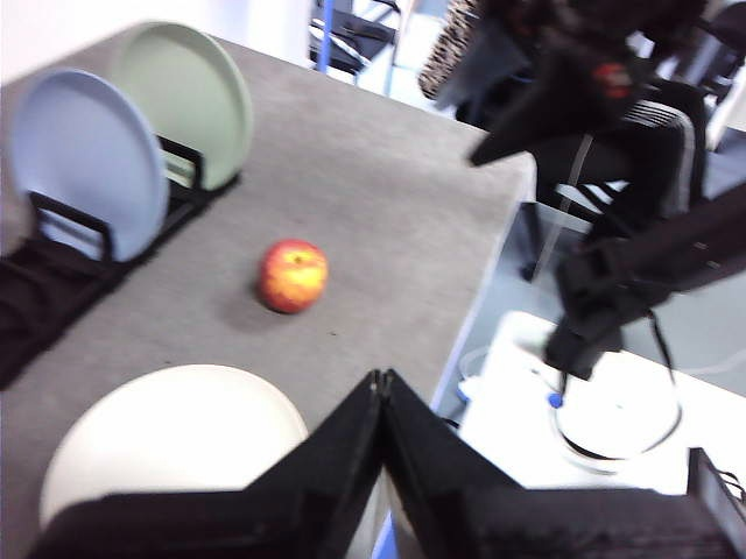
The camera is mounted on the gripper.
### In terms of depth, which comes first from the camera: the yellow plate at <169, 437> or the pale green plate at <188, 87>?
The yellow plate is nearer the lens.

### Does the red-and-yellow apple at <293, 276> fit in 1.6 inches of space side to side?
No.

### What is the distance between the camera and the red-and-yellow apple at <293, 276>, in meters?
I'd say 0.545 meters.

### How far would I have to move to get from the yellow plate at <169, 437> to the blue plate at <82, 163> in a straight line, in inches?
I get 12.2 inches.

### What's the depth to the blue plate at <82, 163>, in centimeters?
I'd estimate 56.7 centimeters.

